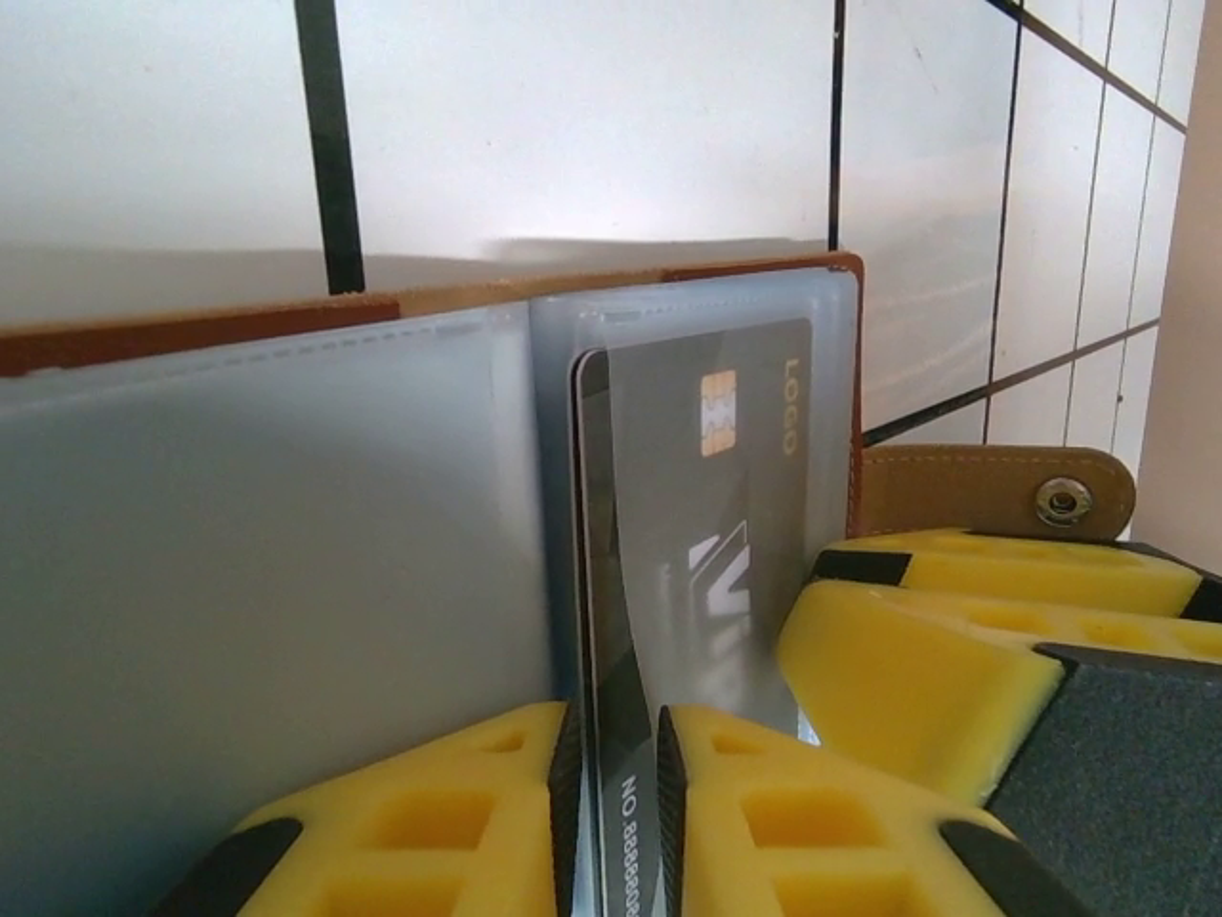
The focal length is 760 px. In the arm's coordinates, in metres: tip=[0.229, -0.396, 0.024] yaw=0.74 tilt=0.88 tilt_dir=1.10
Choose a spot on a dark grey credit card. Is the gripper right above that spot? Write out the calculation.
Dark grey credit card: at (697, 497)
Spot straight below the gripper: (609, 733)
Offset right in the picture ~ 0.018 m
Offset up in the picture ~ 0.027 m
Picture right, in the arm's axes = (cos(yaw), sin(yaw)) = (cos(0.74), sin(0.74)) = (0.738, 0.674)
Picture up, in the arm's axes = (-sin(yaw), cos(yaw)) = (-0.674, 0.738)
Move = offset right * picture right + offset up * picture up = 0.018 * (0.738, 0.674) + 0.027 * (-0.674, 0.738) = (-0.005, 0.032) m
New position = tip + move = (0.229, -0.396) + (-0.005, 0.032) = (0.224, -0.364) m
Distance to move = sqrt((-0.005)**2 + 0.032**2) = 0.032 m
Lined up (within 0.02 m)? 0.032 >= 0.02, so no
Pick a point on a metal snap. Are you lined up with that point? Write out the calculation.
Metal snap: at (1064, 503)
Spot straight below the gripper: (609, 733)
Offset right in the picture ~ 0.101 m
Offset up in the picture ~ 0.015 m
Picture right, in the arm's axes = (cos(yaw), sin(yaw)) = (cos(0.74), sin(0.74)) = (0.738, 0.674)
Picture up, in the arm's axes = (-sin(yaw), cos(yaw)) = (-0.674, 0.738)
Move = offset right * picture right + offset up * picture up = 0.101 * (0.738, 0.674) + 0.015 * (-0.674, 0.738) = (0.064, 0.079) m
New position = tip + move = (0.229, -0.396) + (0.064, 0.079) = (0.293, -0.317) m
Distance to move = sqrt(0.064**2 + 0.079**2) = 0.102 m
Lined up (within 0.02 m)? 0.102 >= 0.02, so no
